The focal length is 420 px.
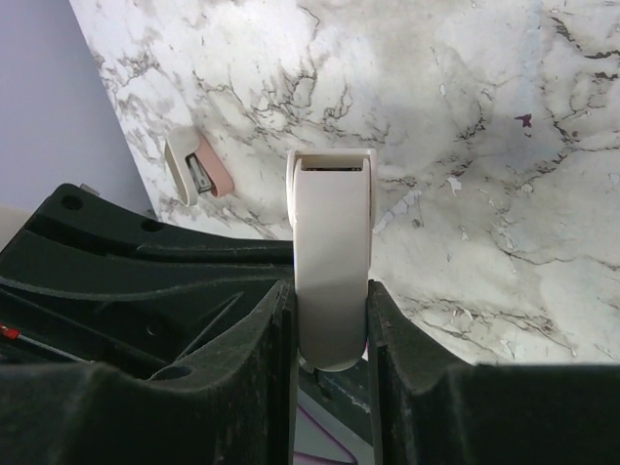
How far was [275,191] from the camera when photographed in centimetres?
32.9

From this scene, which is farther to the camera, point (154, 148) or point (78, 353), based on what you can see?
point (154, 148)

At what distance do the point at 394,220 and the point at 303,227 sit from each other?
0.417ft

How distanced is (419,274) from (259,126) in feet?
0.501

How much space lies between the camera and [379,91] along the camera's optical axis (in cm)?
20.6

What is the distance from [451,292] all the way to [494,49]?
0.128m

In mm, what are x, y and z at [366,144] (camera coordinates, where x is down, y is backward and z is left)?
(-48, -230, -31)

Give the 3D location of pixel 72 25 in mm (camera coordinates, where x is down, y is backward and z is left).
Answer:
(-249, -535, 284)

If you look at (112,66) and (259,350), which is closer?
(259,350)

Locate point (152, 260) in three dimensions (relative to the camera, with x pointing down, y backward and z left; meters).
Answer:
(0.012, -0.182, 0.065)

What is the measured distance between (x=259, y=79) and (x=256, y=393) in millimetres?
242

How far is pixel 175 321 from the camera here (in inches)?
7.27

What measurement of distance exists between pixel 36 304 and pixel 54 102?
1.558 ft

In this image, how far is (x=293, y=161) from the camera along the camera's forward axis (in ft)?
0.441

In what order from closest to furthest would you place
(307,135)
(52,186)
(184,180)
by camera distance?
(307,135) < (184,180) < (52,186)

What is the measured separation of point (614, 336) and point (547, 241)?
49mm

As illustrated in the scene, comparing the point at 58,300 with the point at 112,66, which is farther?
the point at 112,66

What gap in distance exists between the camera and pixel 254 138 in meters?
0.316

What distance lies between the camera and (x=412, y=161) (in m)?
0.210

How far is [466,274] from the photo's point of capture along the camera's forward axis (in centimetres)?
21.6

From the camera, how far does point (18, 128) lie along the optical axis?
536 mm

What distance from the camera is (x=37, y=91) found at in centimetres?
53.6

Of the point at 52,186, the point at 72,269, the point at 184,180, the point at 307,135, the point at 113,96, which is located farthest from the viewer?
the point at 52,186
